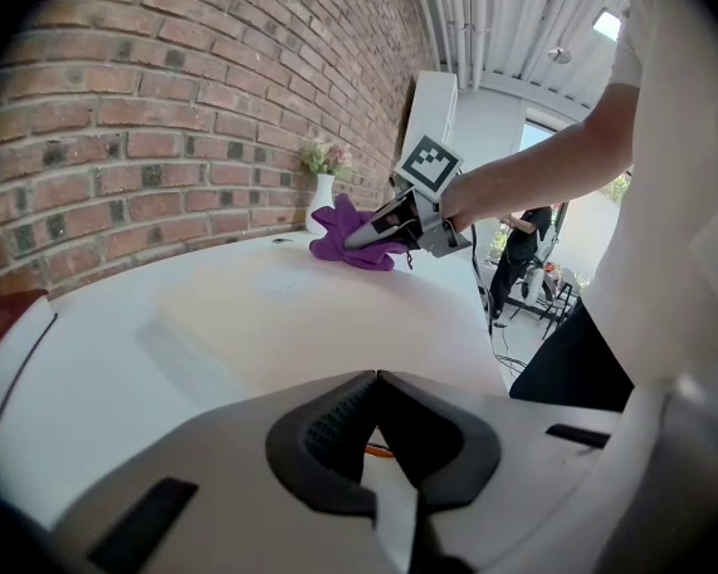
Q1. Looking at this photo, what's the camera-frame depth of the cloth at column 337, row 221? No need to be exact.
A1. 27cm

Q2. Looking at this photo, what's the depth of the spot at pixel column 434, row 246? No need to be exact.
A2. 26cm

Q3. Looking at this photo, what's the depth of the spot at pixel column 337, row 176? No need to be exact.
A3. 63cm

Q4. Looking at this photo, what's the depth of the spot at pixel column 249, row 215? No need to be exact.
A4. 49cm

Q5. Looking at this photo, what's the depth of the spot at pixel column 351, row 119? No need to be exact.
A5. 69cm

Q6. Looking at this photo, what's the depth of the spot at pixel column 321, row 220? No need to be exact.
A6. 28cm

